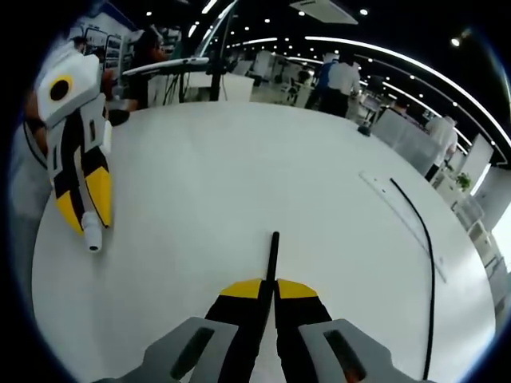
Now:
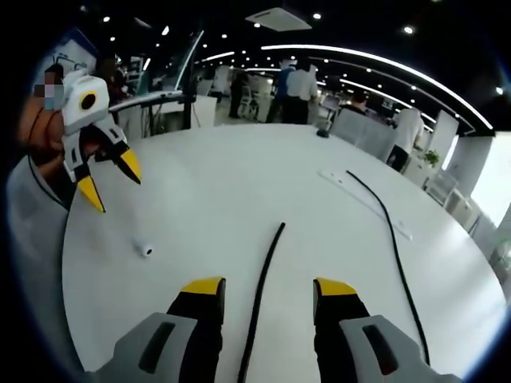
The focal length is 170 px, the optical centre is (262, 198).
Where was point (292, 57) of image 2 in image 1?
[336, 52]
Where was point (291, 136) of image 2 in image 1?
[331, 127]
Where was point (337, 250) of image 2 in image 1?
[373, 295]
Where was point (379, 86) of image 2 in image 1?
[421, 96]
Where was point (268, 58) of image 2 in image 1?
[311, 49]
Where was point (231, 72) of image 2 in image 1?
[272, 58]
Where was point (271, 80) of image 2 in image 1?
[312, 72]
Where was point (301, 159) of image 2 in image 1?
[341, 154]
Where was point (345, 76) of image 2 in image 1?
[387, 79]
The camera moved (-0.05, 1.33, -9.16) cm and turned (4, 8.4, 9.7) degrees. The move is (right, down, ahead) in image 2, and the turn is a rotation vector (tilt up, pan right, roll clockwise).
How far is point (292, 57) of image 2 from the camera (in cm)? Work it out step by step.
In image 1: (336, 52)
Lens distortion: too large to triangulate
Depth: about 395.1 cm
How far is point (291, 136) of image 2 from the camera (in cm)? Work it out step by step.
In image 1: (331, 127)
Lens distortion: too large to triangulate
Depth: about 68.6 cm
